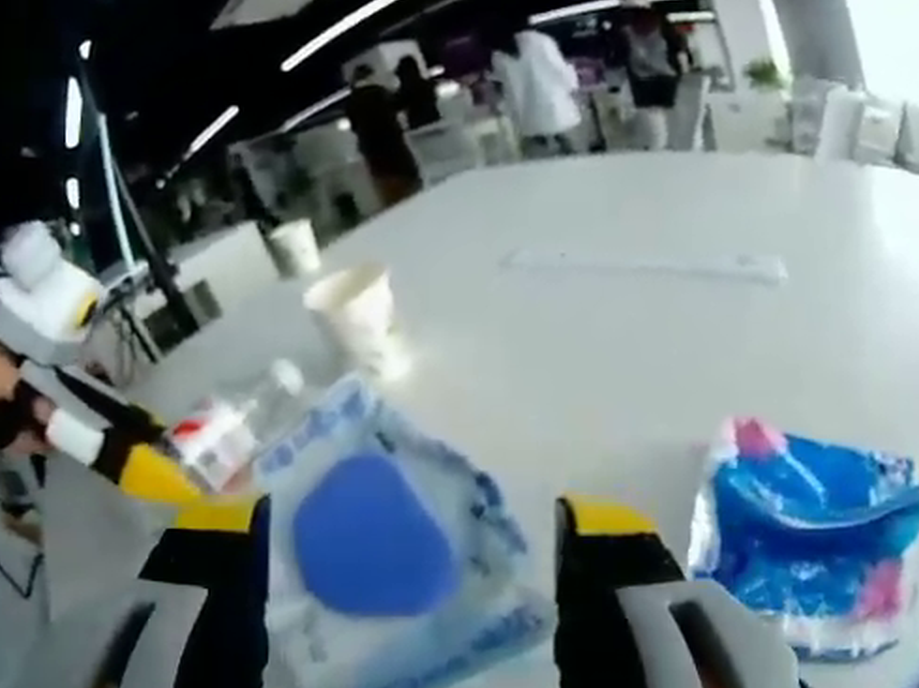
Q1. Compared to 3.3 inches, is the cup at pixel column 353, row 308 wider?
(A) Yes
(B) No
A1. B

Q2. Could you estimate how far the cup at pixel column 353, row 308 is from the camera?
(A) 10.3 inches
(B) 5.4 inches
(C) 19.7 inches
A2. A

Q3. Estimate how far from the lens the bottle at pixel column 231, row 422 is.
(A) 15.2 inches
(B) 9.8 inches
A3. B

